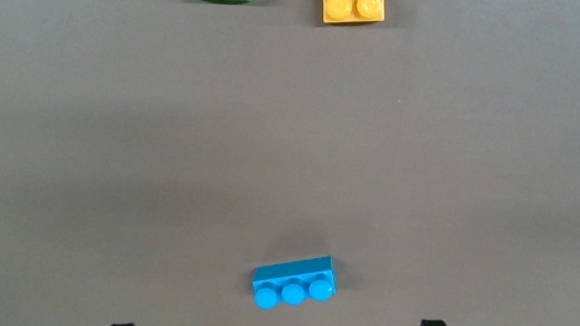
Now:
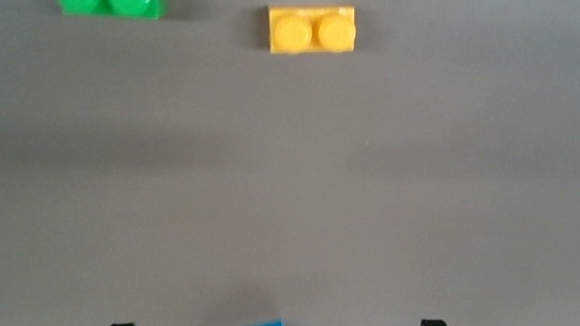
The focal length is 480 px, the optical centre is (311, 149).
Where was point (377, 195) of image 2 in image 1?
[408, 147]
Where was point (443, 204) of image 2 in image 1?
[466, 157]
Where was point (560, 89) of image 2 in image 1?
[561, 60]
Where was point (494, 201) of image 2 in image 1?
[510, 157]
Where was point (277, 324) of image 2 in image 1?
[326, 257]
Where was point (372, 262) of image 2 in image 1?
[406, 207]
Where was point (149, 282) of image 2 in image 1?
[228, 212]
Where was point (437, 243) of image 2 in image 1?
[462, 193]
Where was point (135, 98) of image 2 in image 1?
[226, 62]
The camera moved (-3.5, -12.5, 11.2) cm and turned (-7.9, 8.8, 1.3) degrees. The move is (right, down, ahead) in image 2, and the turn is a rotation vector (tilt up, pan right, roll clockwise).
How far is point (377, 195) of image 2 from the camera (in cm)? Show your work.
Same point in image 1: (408, 147)
Lens distortion: small
With the camera's turn undone = (408, 147) rotated by (7.9, -8.8, -1.3) degrees = (333, 80)
Shift in y = 80 - 195 = -115 px
Pixels from centre = 80 - 149 = -69 px
Depth = (focal length · move down - pixels from centre · move ahead) / shift = (480 · (-12.5) - (-69) · 11.2) / (-115) = (-6000 - (-772.8)) / (-115) = -5227.2 / (-115) = 45.5 cm
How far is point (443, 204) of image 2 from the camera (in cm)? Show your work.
Same point in image 1: (466, 157)
Lens distortion: small
With the camera's turn undone = (466, 157) rotated by (7.9, -8.8, -1.3) degrees = (388, 89)
Shift in y = 89 - 204 = -115 px
Pixels from centre = 89 - 149 = -60 px
Depth = (focal length · move down - pixels from centre · move ahead) / shift = (480 · (-12.5) - (-60) · 11.2) / (-115) = (-6000 - (-672)) / (-115) = -5328 / (-115) = 46.3 cm
